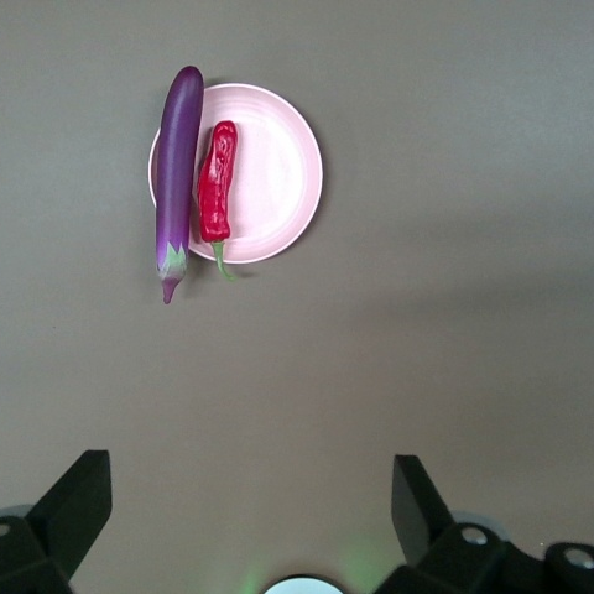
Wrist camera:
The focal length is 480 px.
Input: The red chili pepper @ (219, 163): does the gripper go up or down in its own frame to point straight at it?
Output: It's up.
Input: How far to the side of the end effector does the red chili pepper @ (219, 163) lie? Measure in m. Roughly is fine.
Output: Something like 0.06 metres to the left.
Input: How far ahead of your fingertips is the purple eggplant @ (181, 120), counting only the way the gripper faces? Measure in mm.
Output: About 347 millimetres.
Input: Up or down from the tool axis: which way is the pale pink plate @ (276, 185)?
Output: It's up.
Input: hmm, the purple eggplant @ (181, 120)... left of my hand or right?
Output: Left, judging by the image.
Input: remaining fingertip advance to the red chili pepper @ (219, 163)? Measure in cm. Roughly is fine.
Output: Roughly 38 centimetres.
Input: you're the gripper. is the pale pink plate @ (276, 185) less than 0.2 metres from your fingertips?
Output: No
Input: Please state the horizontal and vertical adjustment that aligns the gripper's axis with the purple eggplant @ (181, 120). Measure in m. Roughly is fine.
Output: The gripper should go 0.09 metres to the left and 0.22 metres up.
